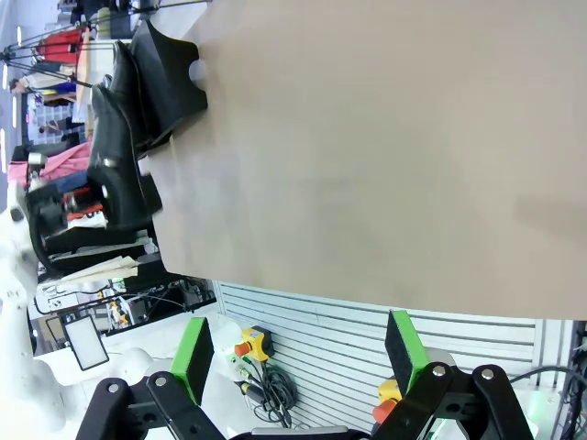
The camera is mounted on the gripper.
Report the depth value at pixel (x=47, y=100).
389.4 cm

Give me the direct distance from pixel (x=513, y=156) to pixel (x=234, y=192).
49.2 cm

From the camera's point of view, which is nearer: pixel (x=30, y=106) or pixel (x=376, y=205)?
pixel (x=376, y=205)

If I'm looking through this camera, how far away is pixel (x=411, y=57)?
31.3 cm

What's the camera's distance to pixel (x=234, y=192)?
63.4 cm

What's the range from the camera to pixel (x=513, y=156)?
26.0 cm

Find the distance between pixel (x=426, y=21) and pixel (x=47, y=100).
563.9 cm

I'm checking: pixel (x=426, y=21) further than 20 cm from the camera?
yes

